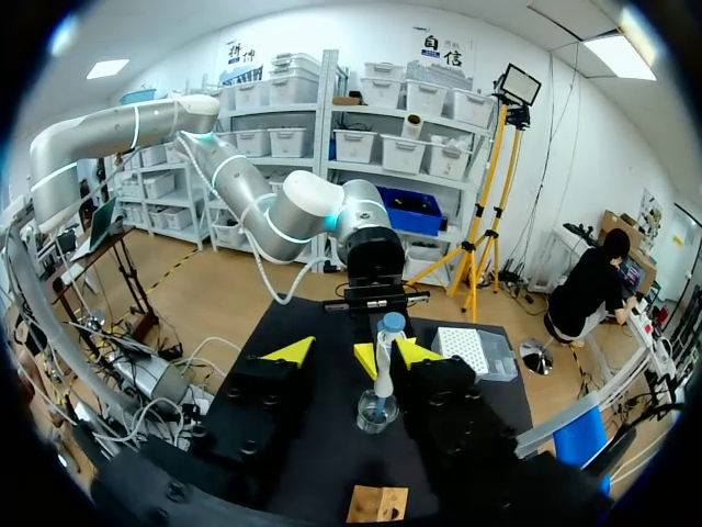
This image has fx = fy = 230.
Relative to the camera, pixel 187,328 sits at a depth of 1.3 m.
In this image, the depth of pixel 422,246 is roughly 2.1 m.
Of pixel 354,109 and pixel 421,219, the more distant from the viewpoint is pixel 421,219.
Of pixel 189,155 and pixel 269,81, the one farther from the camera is pixel 269,81.
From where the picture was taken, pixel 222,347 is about 1.2 m away.
